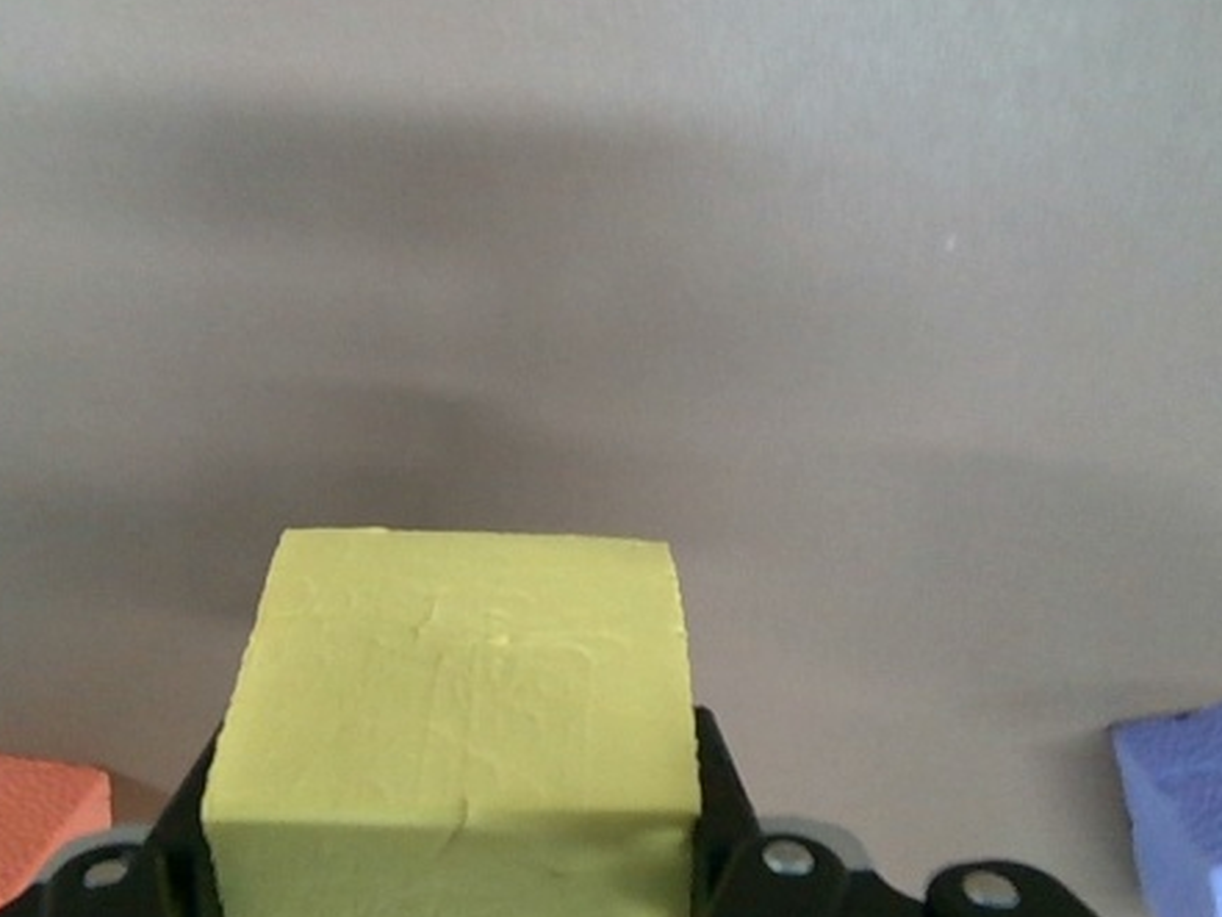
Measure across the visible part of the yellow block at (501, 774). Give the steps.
Actual size ≈ 5.6 cm
Edges: (211, 774), (696, 774)
Size in pixels = 696 - 211 = 485 px
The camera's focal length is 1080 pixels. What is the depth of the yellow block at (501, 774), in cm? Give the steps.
Distance from the camera = focal length * actual size / size in pixels = 1080 * 5.6 / 485 = 12.5 cm
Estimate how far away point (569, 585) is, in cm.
14.5
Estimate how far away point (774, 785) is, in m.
0.32
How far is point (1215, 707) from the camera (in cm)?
29.6
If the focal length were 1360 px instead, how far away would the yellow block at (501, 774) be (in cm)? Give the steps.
Distance from the camera = focal length * actual size / size in pixels = 1360 * 5.6 / 485 = 15.7 cm
